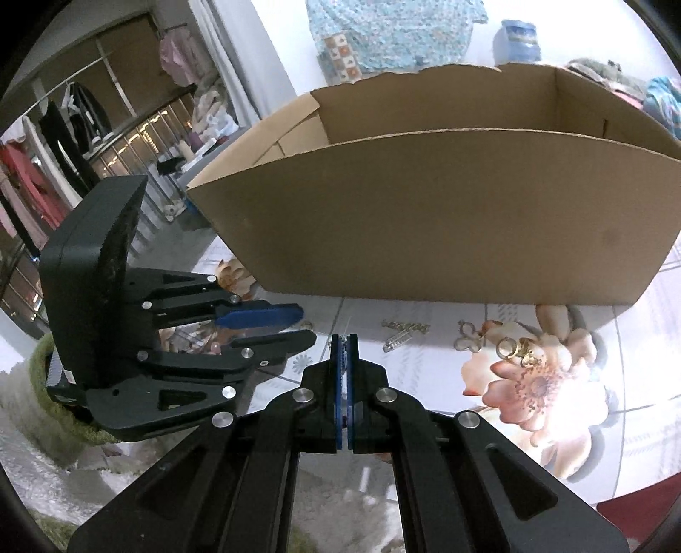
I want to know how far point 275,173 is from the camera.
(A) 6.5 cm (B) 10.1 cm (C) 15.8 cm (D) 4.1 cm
B
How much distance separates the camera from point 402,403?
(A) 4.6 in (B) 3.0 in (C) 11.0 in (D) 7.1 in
B
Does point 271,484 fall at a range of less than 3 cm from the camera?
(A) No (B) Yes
A
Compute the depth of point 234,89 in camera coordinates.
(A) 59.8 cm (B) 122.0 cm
B
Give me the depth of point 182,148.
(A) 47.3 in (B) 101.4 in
A
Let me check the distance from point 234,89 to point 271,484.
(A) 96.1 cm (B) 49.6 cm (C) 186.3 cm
C
